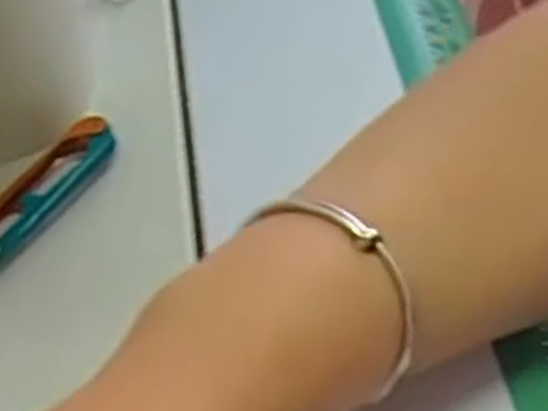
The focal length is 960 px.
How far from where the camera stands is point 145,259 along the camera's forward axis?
1.069ft

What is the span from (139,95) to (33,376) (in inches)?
4.34

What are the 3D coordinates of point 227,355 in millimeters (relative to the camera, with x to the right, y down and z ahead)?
(-10, 33, 213)

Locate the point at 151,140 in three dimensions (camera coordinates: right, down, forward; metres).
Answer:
(-0.044, -0.023, 0.344)

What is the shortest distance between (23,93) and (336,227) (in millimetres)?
134

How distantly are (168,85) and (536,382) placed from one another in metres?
0.17

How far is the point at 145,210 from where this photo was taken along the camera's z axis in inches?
13.07

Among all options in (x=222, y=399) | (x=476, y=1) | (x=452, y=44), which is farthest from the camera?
(x=476, y=1)

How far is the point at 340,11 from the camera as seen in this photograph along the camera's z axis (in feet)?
1.48

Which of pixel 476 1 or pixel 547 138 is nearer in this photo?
pixel 547 138

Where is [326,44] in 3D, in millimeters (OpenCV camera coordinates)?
(26, -78, 470)

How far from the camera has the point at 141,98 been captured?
0.35 metres

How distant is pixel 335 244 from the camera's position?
0.754ft

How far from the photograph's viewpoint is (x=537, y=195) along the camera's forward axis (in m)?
0.25

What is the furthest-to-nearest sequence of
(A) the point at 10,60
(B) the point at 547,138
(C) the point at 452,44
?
(C) the point at 452,44
(A) the point at 10,60
(B) the point at 547,138

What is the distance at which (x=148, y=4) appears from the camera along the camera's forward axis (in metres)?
0.39

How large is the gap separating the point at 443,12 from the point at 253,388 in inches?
8.70

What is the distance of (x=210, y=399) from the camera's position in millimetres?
207

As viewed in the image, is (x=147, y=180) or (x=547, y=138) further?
(x=147, y=180)

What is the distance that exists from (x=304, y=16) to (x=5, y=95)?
0.603ft

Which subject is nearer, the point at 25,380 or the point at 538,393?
the point at 538,393

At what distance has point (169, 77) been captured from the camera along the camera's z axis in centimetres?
35.6

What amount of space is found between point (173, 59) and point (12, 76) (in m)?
0.07
